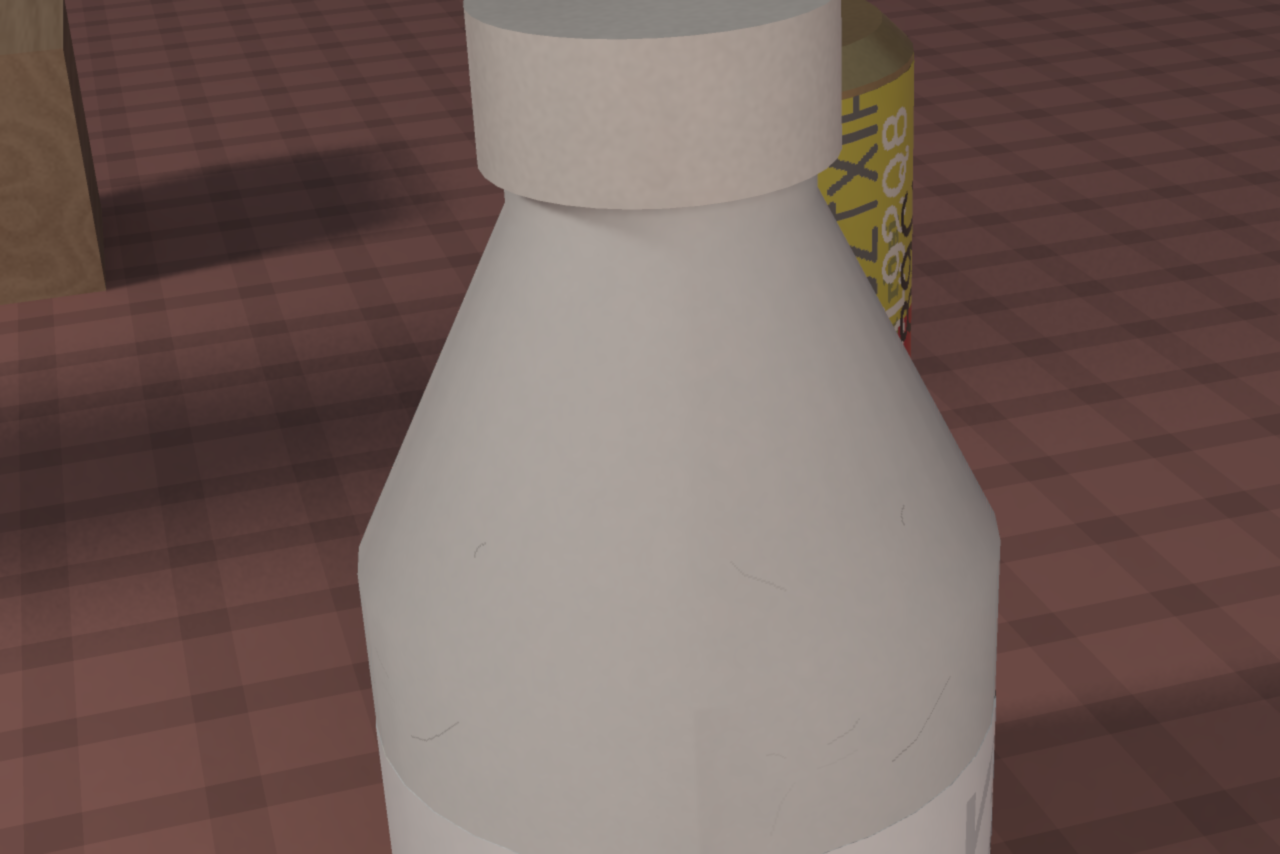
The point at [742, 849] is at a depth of 6.1 inches.
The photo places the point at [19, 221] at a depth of 21.2 inches.
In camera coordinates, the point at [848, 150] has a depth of 9.4 inches.
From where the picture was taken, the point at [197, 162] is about 26.0 inches away.
